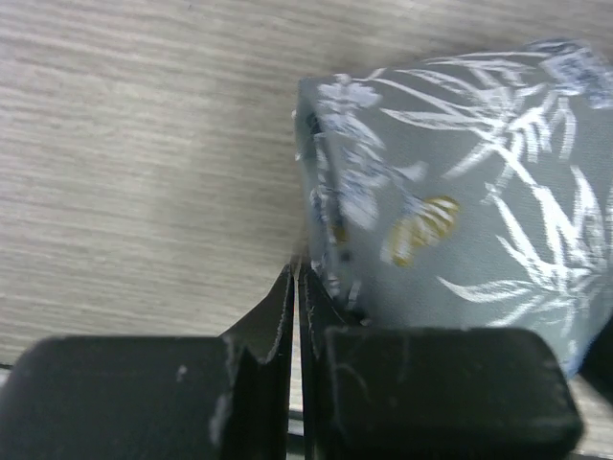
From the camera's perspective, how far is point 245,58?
4.99 inches

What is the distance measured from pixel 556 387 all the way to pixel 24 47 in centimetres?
16.7

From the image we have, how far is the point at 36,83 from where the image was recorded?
0.129 meters

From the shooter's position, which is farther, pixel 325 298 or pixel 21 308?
pixel 21 308

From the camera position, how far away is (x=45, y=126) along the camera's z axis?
0.439ft

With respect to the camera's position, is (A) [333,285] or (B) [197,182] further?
(B) [197,182]

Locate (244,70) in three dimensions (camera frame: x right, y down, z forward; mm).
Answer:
(-21, -55, 128)

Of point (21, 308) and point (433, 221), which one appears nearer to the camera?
point (433, 221)

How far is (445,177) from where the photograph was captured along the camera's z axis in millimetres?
80

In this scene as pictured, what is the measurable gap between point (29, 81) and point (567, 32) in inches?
7.23

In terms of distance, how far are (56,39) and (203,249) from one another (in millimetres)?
87

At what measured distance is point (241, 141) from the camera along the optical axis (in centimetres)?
13.6

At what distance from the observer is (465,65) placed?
0.290 feet

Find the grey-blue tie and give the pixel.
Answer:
(460, 192)

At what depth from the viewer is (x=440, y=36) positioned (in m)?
0.125

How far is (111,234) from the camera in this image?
0.483ft

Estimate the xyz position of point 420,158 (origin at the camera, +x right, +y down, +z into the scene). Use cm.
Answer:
(2.5, -1.6, 8.1)

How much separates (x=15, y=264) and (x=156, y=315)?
0.059 metres
